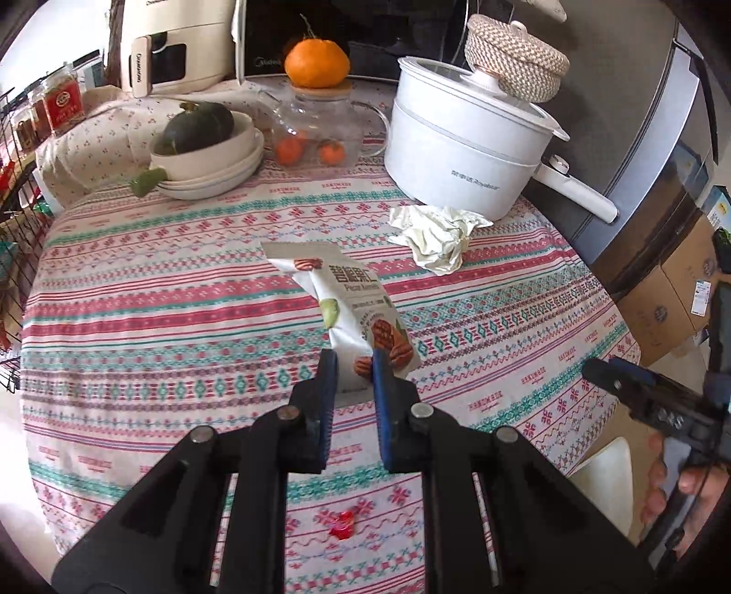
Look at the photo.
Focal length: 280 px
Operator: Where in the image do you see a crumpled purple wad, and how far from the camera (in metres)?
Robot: There isn't a crumpled purple wad in this view.
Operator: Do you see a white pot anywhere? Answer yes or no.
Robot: Yes.
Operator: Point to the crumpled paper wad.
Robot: x=434, y=233
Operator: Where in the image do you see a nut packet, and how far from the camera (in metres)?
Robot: x=352, y=306, 0.132 metres
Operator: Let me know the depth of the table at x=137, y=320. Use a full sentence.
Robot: The table at x=137, y=320 appears at a camera distance of 0.210 metres.
